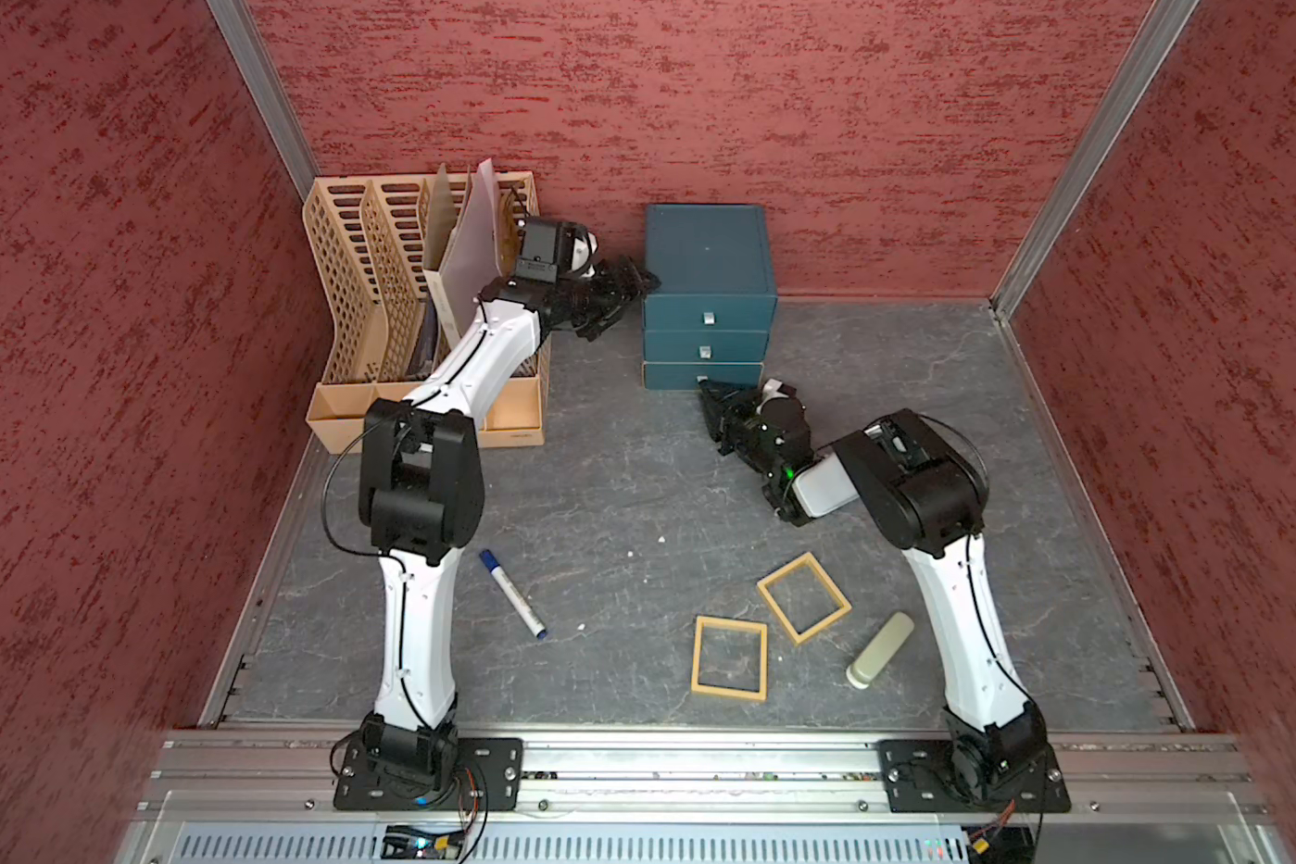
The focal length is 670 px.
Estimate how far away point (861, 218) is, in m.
1.135
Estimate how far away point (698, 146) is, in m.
1.023
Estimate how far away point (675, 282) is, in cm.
95.2
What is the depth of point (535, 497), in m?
0.983
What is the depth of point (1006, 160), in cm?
104.9
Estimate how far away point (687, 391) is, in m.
1.095
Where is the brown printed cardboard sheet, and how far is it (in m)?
(438, 198), 0.987 m
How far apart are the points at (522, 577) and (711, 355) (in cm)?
41.1
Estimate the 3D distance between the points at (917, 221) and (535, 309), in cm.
73.8
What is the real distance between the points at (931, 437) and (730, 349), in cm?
38.6
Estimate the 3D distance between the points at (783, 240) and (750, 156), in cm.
18.6
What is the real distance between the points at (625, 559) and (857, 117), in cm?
72.0
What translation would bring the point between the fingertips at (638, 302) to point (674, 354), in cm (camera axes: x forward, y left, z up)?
5.3, -5.4, -7.4
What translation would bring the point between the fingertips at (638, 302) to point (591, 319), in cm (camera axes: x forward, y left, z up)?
-9.4, 5.9, -3.0
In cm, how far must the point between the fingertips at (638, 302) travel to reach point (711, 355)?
13.6
